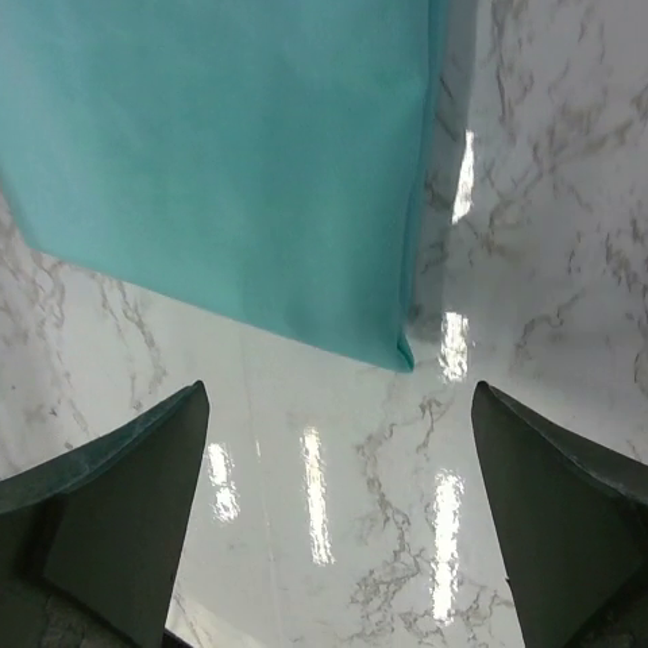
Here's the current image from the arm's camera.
(1) left or right of the jaws: the teal cloth seen at [218, 154]
Use a full sentence.
Solution: For alignment with the teal cloth seen at [218, 154], the direction of travel is left.
(2) Determine if the end effector, advanced 10 cm along its pointing direction, would still be short of the teal cloth seen at [218, 154].
Solution: no
